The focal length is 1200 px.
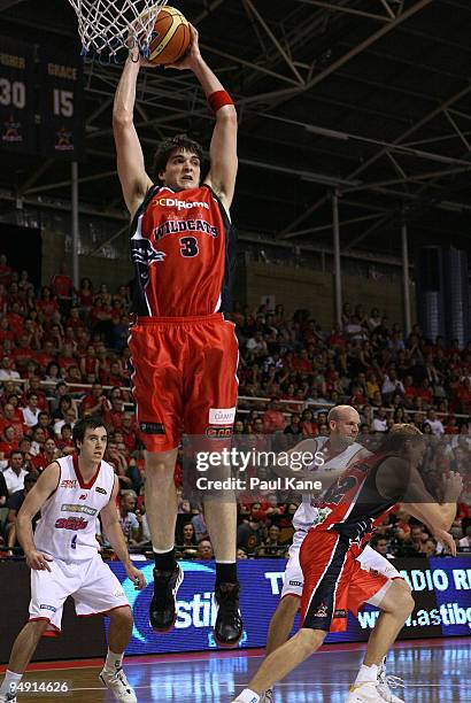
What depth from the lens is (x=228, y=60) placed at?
930 inches

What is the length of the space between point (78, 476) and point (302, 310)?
17645 mm

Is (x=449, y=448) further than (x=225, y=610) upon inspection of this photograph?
Yes

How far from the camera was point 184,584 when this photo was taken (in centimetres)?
1416

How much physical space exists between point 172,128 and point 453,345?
8612 millimetres

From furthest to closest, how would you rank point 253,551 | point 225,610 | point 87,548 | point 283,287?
point 283,287 > point 253,551 > point 87,548 > point 225,610

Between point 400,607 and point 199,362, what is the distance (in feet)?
13.1

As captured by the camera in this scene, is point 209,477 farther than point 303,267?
No

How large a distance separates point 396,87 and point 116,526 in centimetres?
1791

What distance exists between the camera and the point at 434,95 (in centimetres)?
2622

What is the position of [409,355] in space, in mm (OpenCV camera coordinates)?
(3909, 90, 26906)

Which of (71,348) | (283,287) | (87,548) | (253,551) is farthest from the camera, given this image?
(283,287)

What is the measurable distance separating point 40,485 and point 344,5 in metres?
15.2

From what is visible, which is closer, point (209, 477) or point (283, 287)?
point (209, 477)

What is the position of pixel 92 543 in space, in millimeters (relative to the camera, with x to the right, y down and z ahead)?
(-1182, 1590, 9898)

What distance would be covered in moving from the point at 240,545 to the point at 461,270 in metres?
17.0

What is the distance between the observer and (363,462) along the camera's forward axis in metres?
8.87

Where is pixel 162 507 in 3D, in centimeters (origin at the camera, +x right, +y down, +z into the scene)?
(-39, 83, 638)

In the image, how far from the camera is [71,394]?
17734 millimetres

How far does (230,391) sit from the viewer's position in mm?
6383

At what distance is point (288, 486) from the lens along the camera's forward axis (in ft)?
57.6

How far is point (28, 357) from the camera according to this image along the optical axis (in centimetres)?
1873

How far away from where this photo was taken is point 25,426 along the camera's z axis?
1647 centimetres
